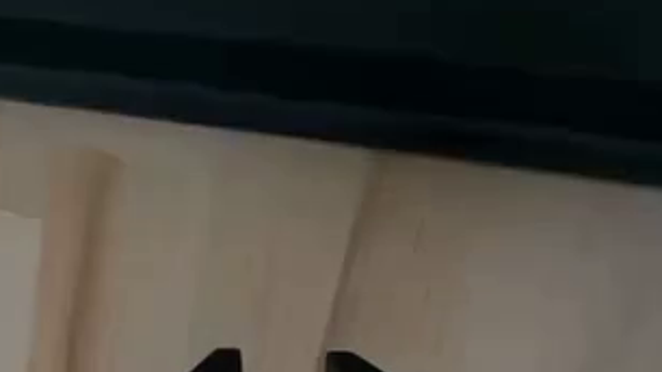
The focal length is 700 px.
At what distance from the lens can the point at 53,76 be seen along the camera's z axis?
0.606 feet

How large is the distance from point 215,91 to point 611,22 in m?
0.094

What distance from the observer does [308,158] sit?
0.635ft

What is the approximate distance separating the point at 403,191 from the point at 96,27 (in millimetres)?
97

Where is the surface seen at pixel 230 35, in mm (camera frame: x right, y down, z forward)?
(-27, -40, 191)

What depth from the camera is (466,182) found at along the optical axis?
188mm

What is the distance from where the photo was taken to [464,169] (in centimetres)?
18.8

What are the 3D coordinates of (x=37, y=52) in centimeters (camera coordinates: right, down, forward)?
(-8.2, -3.8, 19.2)

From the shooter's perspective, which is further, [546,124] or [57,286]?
[57,286]

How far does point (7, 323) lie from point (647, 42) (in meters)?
0.198

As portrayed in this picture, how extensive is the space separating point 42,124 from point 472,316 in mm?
136

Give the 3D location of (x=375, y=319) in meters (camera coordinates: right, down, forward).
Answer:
(0.012, 0.037, 0.198)

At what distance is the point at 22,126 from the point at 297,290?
9.7cm

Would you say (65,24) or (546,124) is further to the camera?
(65,24)

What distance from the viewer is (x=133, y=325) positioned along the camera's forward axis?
209 millimetres

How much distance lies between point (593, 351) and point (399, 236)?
0.058m

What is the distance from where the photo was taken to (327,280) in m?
0.198

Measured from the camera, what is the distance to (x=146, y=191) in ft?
0.663

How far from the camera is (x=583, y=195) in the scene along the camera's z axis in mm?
185

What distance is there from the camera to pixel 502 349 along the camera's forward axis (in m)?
0.194
